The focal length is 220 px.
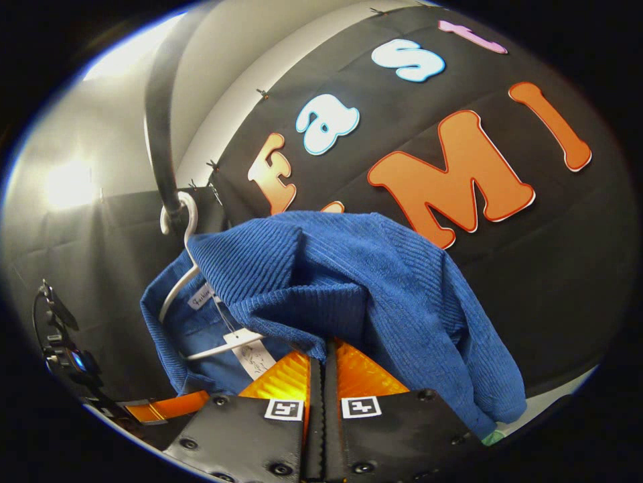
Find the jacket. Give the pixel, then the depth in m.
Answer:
(370, 288), 0.129 m

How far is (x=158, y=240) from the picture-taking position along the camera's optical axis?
71.9 centimetres

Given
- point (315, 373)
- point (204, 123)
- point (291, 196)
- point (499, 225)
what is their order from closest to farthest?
point (315, 373) → point (499, 225) → point (291, 196) → point (204, 123)

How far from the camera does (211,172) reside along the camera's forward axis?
1.077m

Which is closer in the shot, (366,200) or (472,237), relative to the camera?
(472,237)

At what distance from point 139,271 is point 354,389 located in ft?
2.921

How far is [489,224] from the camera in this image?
40.9 centimetres

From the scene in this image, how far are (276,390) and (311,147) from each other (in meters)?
0.717

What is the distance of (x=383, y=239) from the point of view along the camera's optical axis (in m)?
0.150

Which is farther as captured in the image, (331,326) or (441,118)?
(441,118)

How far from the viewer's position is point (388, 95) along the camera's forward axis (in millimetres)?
467

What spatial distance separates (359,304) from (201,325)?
0.171 metres

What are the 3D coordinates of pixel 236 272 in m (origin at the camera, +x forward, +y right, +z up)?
(0.127, -0.053, -0.022)

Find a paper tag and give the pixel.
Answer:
(250, 359)

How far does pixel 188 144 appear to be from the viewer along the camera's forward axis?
155.8 cm

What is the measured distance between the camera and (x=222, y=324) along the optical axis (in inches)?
7.22

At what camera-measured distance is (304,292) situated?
119mm

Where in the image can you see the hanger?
(176,289)

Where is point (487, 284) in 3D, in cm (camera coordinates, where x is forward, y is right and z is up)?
(44.2, 45.1, -12.8)

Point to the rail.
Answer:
(159, 121)

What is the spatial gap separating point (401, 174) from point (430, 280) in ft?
1.487
